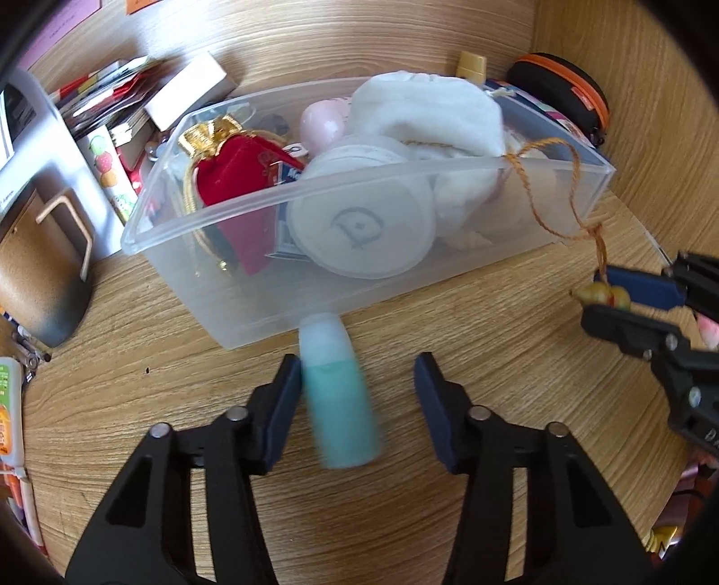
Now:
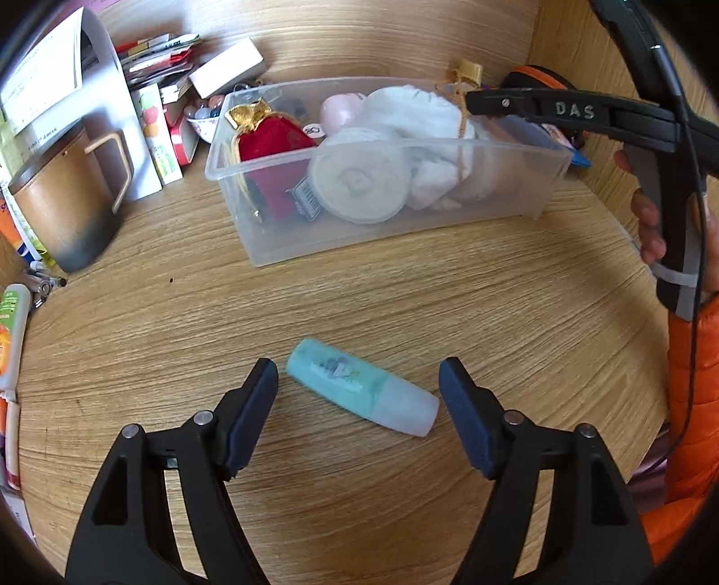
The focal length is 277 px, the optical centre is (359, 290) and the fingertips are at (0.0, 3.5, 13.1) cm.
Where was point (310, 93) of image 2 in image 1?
[290, 106]
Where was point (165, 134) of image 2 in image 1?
[125, 181]
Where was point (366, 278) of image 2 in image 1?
[373, 366]
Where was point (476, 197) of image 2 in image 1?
[508, 228]
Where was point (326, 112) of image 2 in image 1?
[306, 126]
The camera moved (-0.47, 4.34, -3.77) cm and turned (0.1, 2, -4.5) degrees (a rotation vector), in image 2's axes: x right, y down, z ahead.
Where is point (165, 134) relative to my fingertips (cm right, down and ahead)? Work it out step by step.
Match in image 1: (125, 181)
Lens distortion: too large to triangulate
Depth by eye ≈ 17.8 cm
Right of the camera ≈ -18.0 cm
Down from the camera ≈ -14.4 cm
From the fingertips = (right, down, depth) - fingertips = (-18.0, -14.4, 17.8) - (0.0, 3.5, 13.1) = (-18.0, -17.9, 4.7) cm
Between the fingers? no
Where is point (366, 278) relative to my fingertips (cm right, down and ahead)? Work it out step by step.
Match in image 1: (373, 366)
Lens distortion: small
With the camera's turn undone = (373, 366) rotated by (-0.1, -2, 4.5) degrees = (357, 367)
Disparity in y = 367 - 278 = 89 px
Pixels from centre = 367 - 290 = 77 px
Depth = (focal length · move down - pixels from centre · move ahead) / disparity = (277 · 4.34 - 77 · (-3.77)) / 89 = (1202.18 - (-290.29)) / 89 = 1492.47 / 89 = 16.8 cm
Right of the camera = (x - centre x) · depth / focal length = (366 - 359) · 16.8 / 277 = 0.4 cm
Down from the camera = (y - centre y) · depth / focal length = (278 - 290) · 16.8 / 277 = -0.7 cm
From the fingertips = (right, down, depth) - fingertips = (0.4, -0.7, 16.8) - (0.0, 3.5, 13.1) = (0.4, -4.2, 3.7) cm
Between the fingers? no
